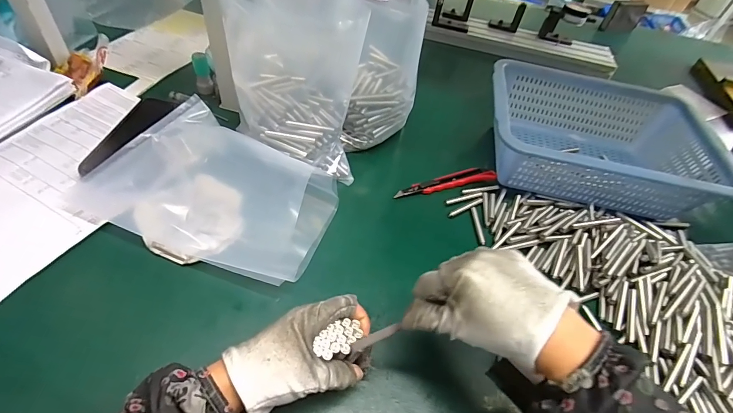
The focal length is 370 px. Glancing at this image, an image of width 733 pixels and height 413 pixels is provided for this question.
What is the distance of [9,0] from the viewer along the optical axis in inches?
21.12

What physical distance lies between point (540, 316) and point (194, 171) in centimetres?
38.2

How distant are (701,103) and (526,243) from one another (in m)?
0.728

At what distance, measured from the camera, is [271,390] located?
26.6cm

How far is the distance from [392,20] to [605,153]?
1.359 feet

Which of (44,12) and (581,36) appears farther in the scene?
(581,36)

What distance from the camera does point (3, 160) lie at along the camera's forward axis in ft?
1.471

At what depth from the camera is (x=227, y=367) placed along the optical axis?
26.8cm

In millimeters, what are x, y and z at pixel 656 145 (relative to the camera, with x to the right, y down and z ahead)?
(468, -99, 599)

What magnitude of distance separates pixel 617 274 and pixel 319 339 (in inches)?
13.71

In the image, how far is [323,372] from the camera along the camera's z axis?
28.1cm

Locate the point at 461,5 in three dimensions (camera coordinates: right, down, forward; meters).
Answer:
(0.220, -0.466, 0.864)

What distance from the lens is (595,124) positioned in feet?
2.079

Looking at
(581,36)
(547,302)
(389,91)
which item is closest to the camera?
(547,302)

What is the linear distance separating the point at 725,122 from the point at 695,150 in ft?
1.241

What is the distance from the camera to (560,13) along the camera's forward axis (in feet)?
2.699

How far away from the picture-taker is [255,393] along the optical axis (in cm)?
26.4

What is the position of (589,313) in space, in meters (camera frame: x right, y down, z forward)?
(0.242, 0.116, 0.403)

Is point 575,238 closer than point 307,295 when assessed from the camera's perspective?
No

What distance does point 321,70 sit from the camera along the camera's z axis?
40.5cm

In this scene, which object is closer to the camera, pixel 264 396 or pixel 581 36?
pixel 264 396

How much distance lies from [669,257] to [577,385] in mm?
332

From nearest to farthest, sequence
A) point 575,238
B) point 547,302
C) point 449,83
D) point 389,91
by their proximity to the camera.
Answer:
point 547,302, point 575,238, point 389,91, point 449,83
